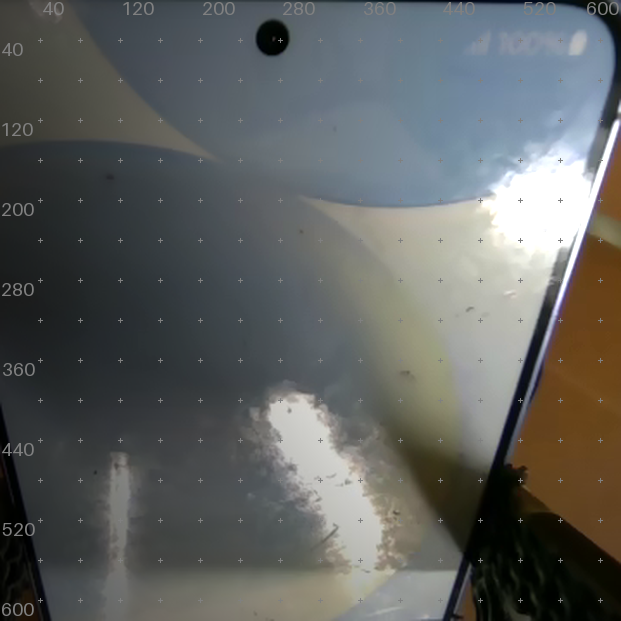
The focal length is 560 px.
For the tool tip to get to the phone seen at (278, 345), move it 0.3 inches to the right, 1.4 inches up and 0.3 inches back.
